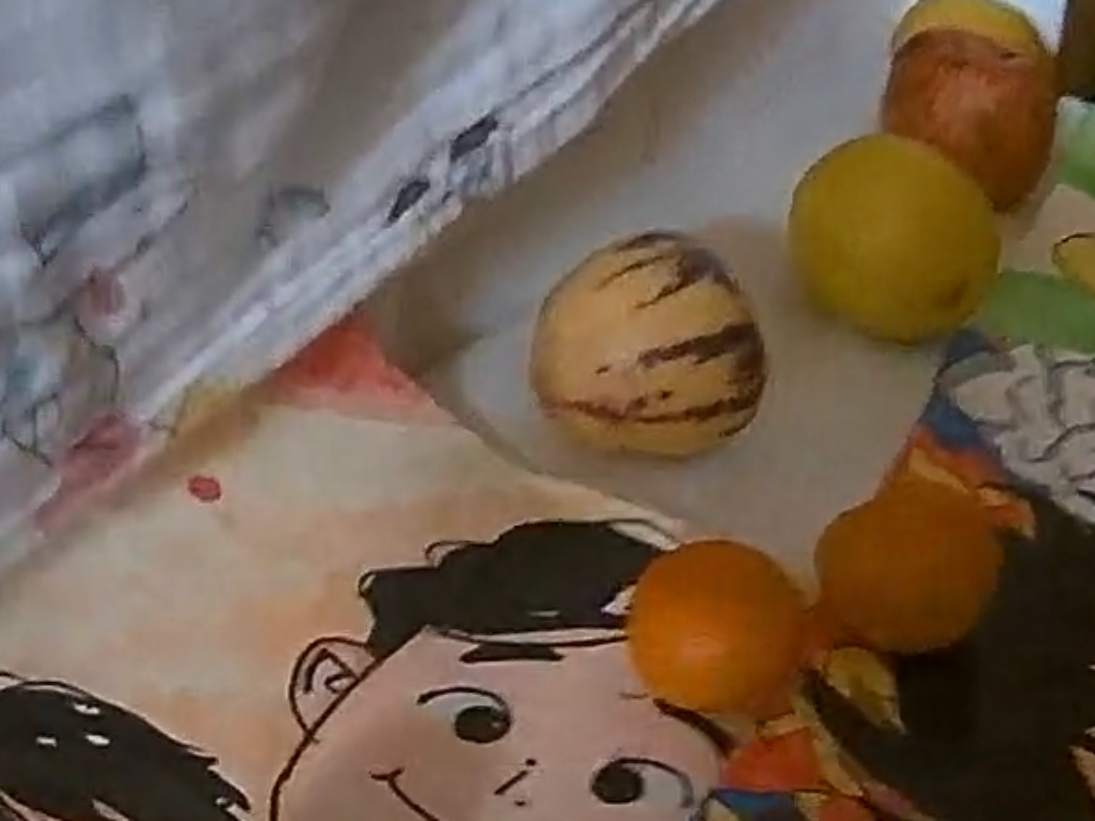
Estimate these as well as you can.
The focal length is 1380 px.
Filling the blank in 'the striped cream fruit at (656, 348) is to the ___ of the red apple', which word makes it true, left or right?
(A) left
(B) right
A
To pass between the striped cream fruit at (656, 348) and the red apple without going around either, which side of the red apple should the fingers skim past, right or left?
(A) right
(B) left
B
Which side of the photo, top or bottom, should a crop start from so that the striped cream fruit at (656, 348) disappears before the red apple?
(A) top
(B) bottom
B
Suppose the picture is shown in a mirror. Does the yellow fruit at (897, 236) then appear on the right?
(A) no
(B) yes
A
